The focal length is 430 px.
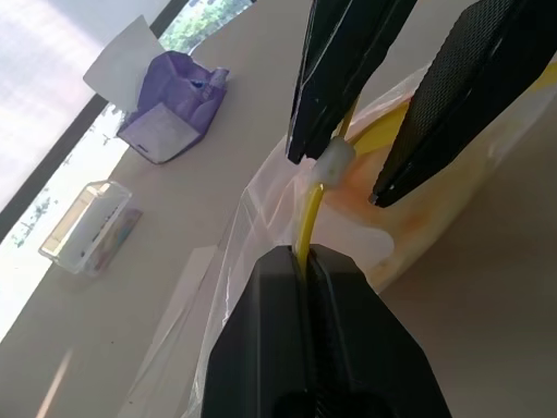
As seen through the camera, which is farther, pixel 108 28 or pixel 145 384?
pixel 108 28

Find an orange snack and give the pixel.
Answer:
(433, 206)

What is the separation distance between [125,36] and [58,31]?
0.43m

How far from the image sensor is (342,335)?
65 millimetres

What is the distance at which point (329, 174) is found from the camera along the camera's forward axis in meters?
0.10

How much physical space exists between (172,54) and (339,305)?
1.621ft

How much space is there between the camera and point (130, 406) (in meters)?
0.26

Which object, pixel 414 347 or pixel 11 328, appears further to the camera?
pixel 11 328

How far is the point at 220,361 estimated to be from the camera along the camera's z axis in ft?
0.22

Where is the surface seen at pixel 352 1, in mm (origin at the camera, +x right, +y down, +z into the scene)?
(13, -38, 80)

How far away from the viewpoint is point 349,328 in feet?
0.22

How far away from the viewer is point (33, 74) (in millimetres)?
779

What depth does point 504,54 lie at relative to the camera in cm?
9.0

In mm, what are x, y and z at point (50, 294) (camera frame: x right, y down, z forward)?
(-283, 107, 518)

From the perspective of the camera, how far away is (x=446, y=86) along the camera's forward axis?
3.88 inches

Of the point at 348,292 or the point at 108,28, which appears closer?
the point at 348,292

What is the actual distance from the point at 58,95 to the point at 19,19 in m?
0.14

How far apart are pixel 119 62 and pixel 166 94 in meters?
0.07
